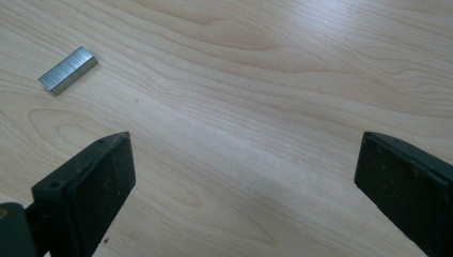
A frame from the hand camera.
Q1. Planning a pinch grasp on the small silver staple strip near (68, 70): how wide is it (centimeters)?
A1. About 1.5 cm.

Q2. The small silver staple strip near (68, 70) is how far from the camera (centimeters)?
A2. About 15.4 cm.

Q3. What is the maximum extent of the small silver staple strip near (68, 70) (centimeters)?
A3. About 3.6 cm.

